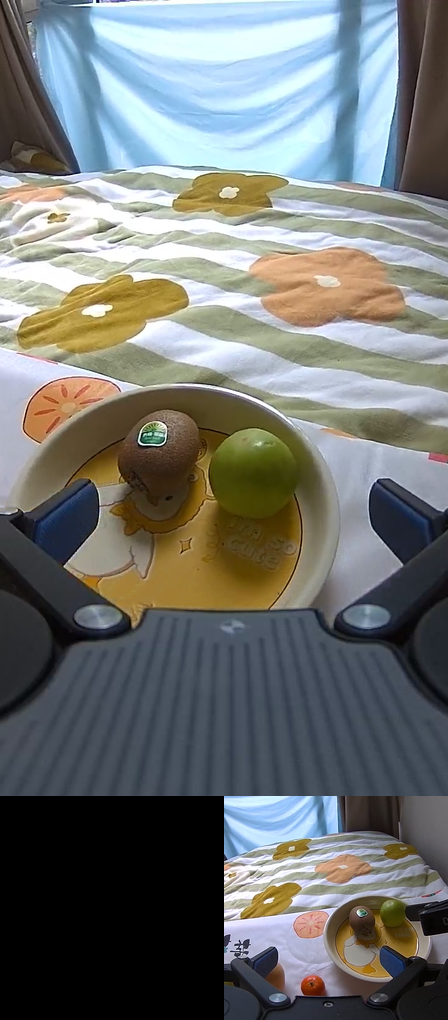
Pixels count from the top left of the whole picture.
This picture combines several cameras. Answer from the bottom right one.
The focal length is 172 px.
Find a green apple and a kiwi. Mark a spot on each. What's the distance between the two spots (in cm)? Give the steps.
Green apple: pixel (392, 912), depth ≈ 31.5 cm
Kiwi: pixel (362, 919), depth ≈ 31.3 cm
Gap across the image ≈ 6.3 cm
Depth gap = 31.5 − 31.3 = 0.2 cm
Straight-line distance = √(gap across the image² + depth gap²) = √(6.3² + 0.2²) = 6.3 cm
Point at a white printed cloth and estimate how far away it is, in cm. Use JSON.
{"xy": [244, 934], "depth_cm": 37.9}
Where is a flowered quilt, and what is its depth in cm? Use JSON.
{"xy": [308, 869], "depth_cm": 91.2}
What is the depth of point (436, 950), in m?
0.283
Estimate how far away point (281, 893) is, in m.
0.784
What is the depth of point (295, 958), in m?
0.317
